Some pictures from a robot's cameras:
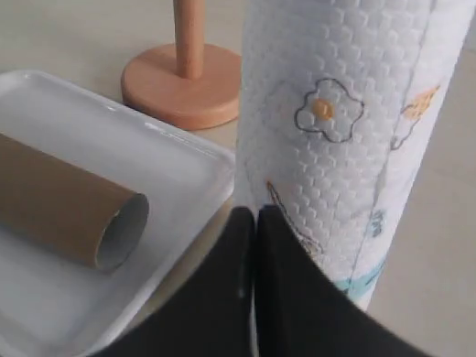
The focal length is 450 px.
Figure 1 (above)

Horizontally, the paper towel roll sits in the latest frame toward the right.
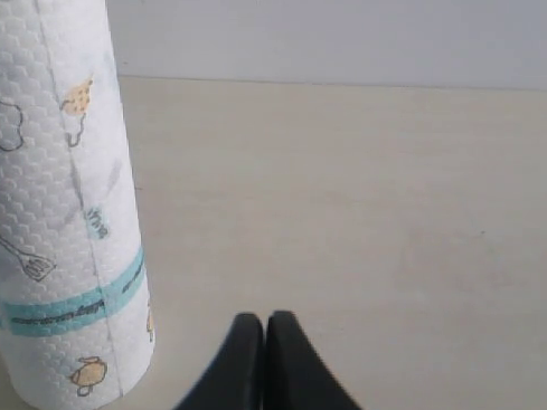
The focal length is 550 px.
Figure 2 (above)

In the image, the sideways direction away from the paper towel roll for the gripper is right.
